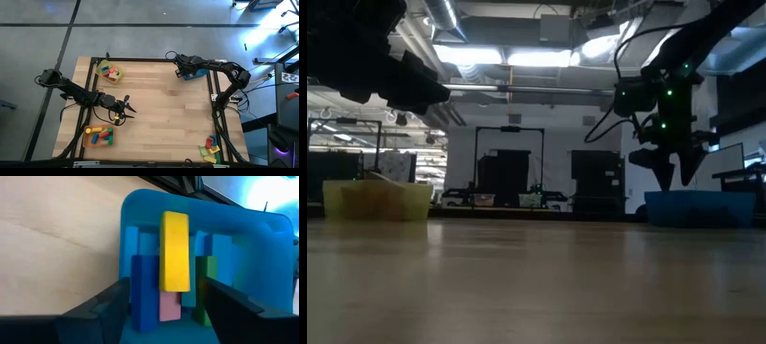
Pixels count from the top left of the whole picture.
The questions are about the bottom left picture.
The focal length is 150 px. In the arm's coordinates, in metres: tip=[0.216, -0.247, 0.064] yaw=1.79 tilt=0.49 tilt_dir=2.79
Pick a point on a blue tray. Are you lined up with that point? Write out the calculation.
Blue tray: at (139, 208)
Going straight down, the gripper lands at: (153, 282)
Offset right in the picture ~ -0.014 m
Offset up in the picture ~ 0.062 m
Picture right, in the arm's axes = (cos(yaw), sin(yaw)) = (cos(1.79), sin(1.79)) = (-0.217, 0.976)
Picture up, in the arm's axes = (-sin(yaw), cos(yaw)) = (-0.976, -0.217)
Move = offset right * picture right + offset up * picture up = -0.014 * (-0.217, 0.976) + 0.062 * (-0.976, -0.217) = (-0.057, -0.027) m
Goal = tip + move = (0.216, -0.247) + (-0.057, -0.027) = (0.159, -0.274) m
Distance to move = sqrt((-0.057)**2 + (-0.027)**2) = 0.063 m
Lined up (within 0.02 m)? 0.063 >= 0.02, so no
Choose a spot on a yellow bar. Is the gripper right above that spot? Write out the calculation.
Yellow bar: at (174, 250)
Going straight down, the gripper lands at: (153, 282)
Offset right in the picture ~ 0.019 m
Offset up in the picture ~ 0.029 m
Picture right, in the arm's axes = (cos(yaw), sin(yaw)) = (cos(1.79), sin(1.79)) = (-0.217, 0.976)
Picture up, in the arm's axes = (-sin(yaw), cos(yaw)) = (-0.976, -0.217)
Move = offset right * picture right + offset up * picture up = 0.019 * (-0.217, 0.976) + 0.029 * (-0.976, -0.217) = (-0.032, 0.012) m
Goal = tip + move = (0.216, -0.247) + (-0.032, 0.012) = (0.184, -0.235) m
Distance to move = sqrt((-0.032)**2 + 0.012**2) = 0.034 m
Lined up (within 0.02 m)? 0.034 >= 0.02, so no
